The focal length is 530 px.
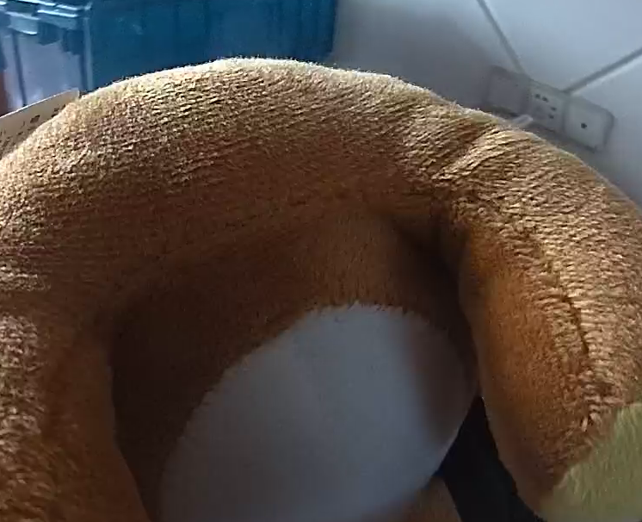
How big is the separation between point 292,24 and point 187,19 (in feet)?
0.86

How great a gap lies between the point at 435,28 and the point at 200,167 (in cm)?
107.7

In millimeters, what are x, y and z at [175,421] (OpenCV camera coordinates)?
(-19, 22, 67)

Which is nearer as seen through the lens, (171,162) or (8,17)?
(171,162)

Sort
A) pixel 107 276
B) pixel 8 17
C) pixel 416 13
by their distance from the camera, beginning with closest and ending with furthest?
pixel 107 276
pixel 8 17
pixel 416 13

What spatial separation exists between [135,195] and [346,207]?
0.093 ft

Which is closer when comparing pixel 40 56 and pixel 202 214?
pixel 202 214

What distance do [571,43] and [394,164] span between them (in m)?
0.95

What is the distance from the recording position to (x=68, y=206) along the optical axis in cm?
6.0

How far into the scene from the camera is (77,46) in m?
0.62

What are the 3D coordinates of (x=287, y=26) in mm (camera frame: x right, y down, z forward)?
(-53, -419, 888)

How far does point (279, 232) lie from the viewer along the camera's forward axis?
2.72 inches

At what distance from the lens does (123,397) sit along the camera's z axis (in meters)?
0.07

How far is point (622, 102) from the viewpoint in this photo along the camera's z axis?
0.81 metres

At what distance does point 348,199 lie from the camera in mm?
73

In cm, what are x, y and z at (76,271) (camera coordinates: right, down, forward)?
(-2.9, 0.2, 5.9)

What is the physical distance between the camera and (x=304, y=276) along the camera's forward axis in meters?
0.07

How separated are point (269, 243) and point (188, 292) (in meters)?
0.01

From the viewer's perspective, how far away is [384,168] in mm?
75

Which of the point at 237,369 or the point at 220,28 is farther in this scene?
the point at 220,28

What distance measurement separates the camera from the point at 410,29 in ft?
3.42

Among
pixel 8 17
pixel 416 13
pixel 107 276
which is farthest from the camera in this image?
pixel 416 13

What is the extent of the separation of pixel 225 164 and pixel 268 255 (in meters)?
0.01
